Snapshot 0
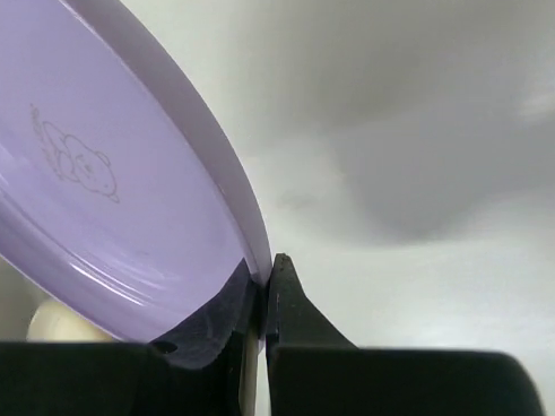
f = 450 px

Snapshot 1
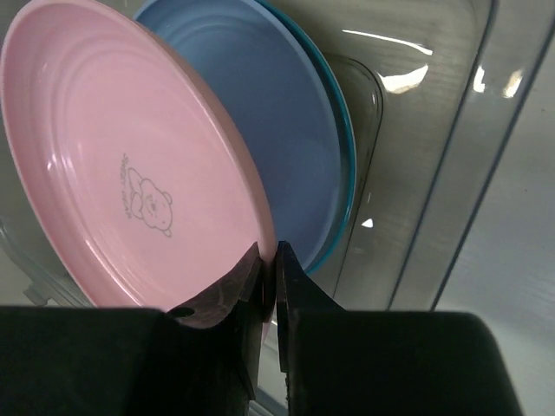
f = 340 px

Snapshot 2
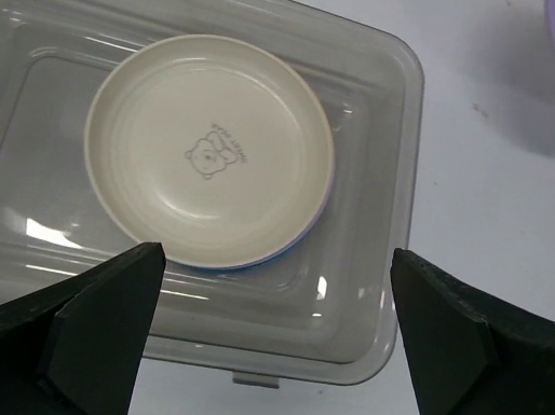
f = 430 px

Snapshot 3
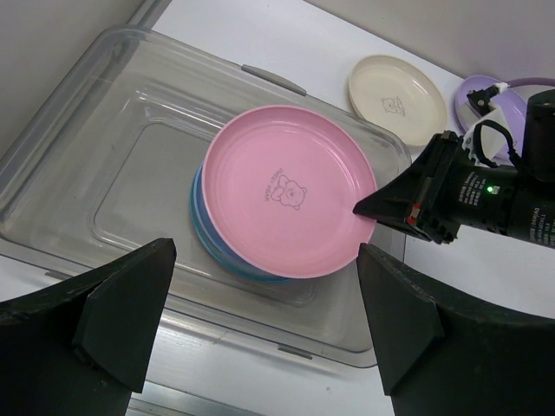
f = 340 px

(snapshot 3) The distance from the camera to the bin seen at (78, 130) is 0.43 m.
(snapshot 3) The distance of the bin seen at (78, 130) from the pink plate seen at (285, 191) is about 0.28 m.
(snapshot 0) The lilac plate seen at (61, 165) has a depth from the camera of 0.19 m.
